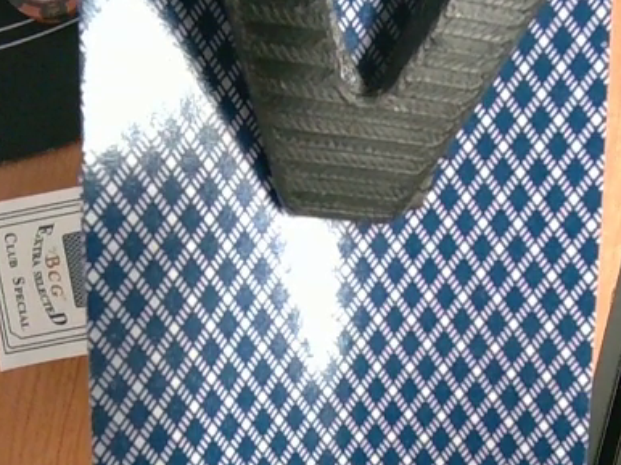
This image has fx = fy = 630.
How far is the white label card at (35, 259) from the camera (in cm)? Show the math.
Real span ≈ 6.3 cm
Opposite edges: (24, 197), (54, 359)
Span in pixels = √((54 - 24)² + (359 - 197)²) = 165 px
Depth = focal length × real span / span in pixels = 630 × 6.3 / 165 = 24.1 cm
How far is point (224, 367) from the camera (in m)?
0.068
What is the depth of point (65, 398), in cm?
26.2
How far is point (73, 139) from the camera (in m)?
0.258
